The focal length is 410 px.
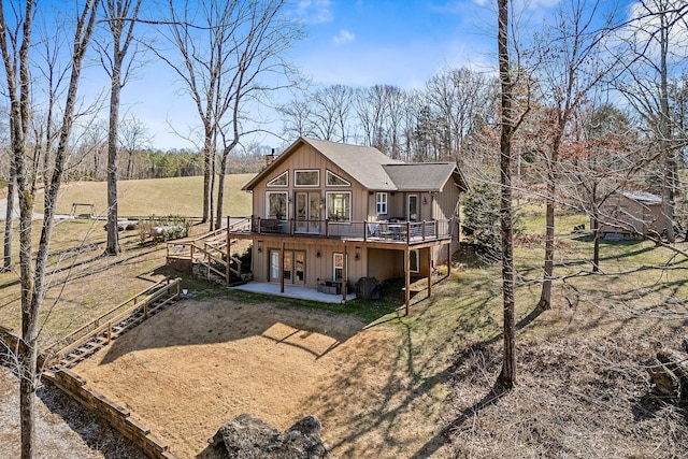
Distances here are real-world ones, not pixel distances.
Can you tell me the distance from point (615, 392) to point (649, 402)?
0.61 meters

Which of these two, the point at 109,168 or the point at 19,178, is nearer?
the point at 19,178

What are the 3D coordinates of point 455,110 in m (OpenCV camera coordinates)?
(9.85, -10.56, 36.53)

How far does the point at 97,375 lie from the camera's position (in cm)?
1182

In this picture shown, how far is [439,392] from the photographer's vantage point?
396 inches

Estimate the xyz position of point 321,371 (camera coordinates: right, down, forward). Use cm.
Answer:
(-60, 388, 1130)

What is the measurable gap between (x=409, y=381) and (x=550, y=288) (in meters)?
6.44

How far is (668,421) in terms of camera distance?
8094mm

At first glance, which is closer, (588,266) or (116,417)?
(116,417)

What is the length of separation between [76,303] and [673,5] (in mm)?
19157

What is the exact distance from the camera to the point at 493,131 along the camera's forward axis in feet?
56.0

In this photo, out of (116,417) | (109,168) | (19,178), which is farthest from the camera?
(109,168)

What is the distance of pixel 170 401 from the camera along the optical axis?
1041 centimetres

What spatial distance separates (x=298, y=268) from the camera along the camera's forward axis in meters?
18.3

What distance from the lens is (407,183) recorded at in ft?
59.6

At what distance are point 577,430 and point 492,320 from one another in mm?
4929

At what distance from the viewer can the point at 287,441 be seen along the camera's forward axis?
8172 millimetres

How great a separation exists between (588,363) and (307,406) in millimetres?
6957

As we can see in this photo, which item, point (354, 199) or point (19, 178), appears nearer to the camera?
point (19, 178)

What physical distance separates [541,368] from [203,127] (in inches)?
912

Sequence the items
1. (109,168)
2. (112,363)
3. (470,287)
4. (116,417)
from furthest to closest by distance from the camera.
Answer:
(109,168) > (470,287) > (112,363) > (116,417)

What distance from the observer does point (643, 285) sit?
14414 mm

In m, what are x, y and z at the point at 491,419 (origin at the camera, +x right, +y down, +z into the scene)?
(3.20, 4.12, 8.95)
